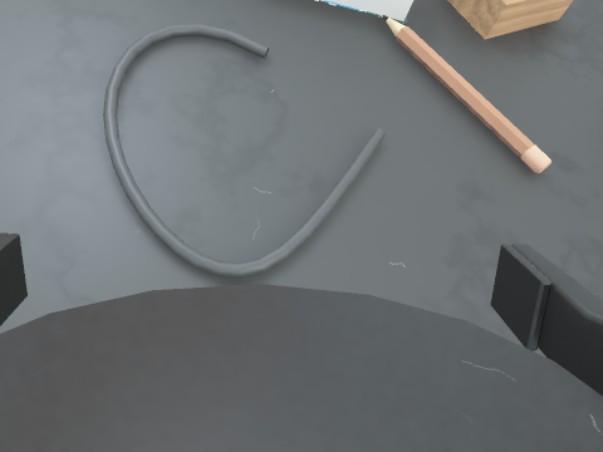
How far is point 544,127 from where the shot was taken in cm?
33.9

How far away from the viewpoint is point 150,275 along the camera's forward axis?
0.748ft

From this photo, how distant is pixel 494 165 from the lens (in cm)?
31.2

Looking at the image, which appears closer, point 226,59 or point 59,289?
point 59,289

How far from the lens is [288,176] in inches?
10.76

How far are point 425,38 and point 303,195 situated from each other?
159mm

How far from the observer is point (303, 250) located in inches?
9.95

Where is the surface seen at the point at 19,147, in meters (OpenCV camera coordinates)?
(-0.128, -0.036, 0.245)

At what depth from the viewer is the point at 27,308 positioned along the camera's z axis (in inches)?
8.21

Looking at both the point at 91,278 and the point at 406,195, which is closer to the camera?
the point at 91,278

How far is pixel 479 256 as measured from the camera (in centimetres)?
27.5

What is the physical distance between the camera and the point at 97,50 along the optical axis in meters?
0.288

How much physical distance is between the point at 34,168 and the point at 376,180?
0.164 metres

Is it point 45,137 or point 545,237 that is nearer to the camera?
point 45,137

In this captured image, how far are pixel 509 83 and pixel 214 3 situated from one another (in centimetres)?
19.0

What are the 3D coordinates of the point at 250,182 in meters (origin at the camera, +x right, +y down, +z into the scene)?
(-0.025, -0.021, 0.266)

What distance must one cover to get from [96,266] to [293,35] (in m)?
0.187
